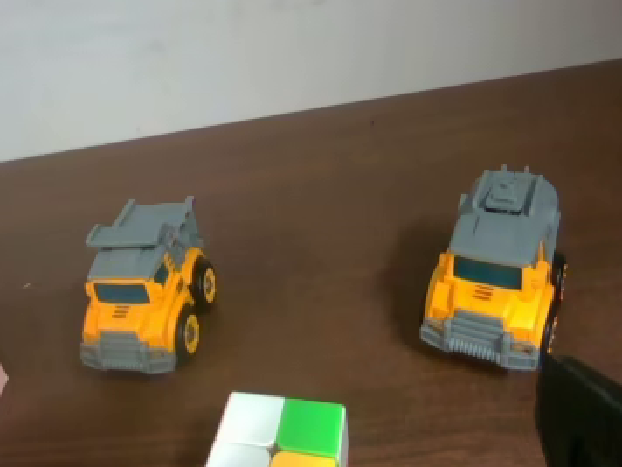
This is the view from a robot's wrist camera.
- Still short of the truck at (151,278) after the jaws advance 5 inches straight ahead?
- yep
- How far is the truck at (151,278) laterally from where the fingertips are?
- left 1.8 inches
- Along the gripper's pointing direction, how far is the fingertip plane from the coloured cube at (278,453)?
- about 3.3 inches
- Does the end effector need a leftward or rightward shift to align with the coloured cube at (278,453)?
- right
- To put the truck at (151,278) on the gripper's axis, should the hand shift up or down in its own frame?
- down
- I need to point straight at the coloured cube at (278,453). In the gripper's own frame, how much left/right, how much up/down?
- right 0.7 inches, down 4.5 inches
